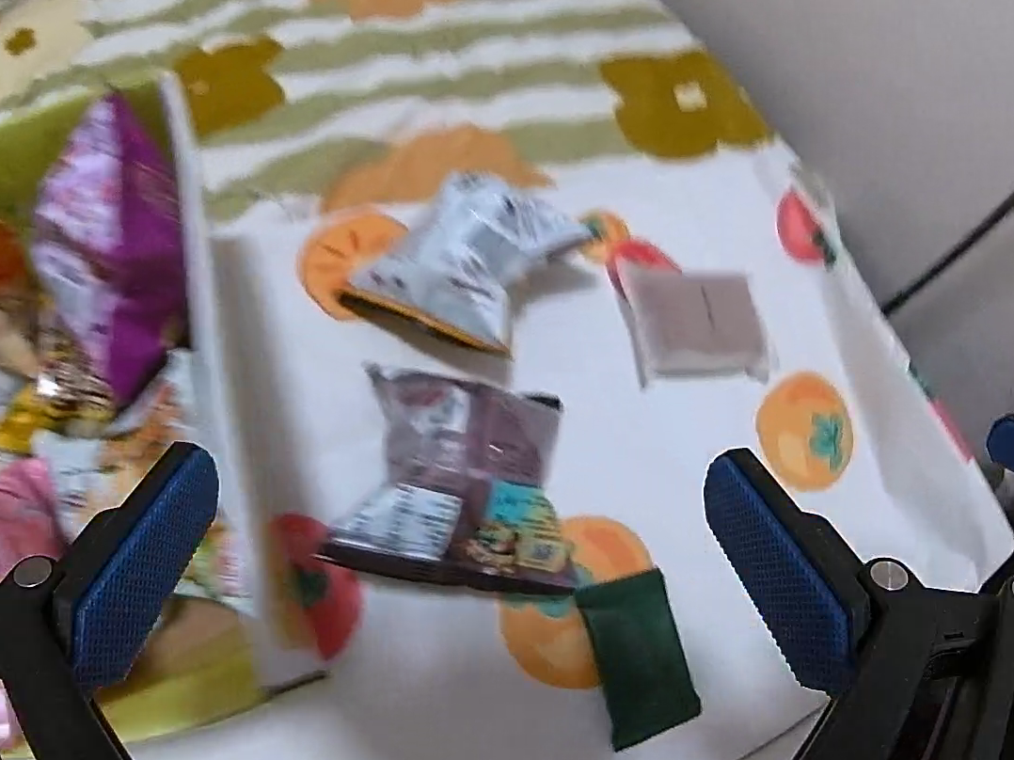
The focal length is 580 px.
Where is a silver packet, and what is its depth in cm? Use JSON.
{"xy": [464, 266], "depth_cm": 31.8}
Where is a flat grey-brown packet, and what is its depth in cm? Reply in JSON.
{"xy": [700, 323], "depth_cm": 35.4}
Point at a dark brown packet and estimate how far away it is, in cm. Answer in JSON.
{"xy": [464, 491], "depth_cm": 24.8}
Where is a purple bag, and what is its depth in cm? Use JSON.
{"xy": [124, 236], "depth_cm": 23.2}
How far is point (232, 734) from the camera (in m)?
0.223
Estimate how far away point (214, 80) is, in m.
0.781
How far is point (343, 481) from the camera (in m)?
0.314
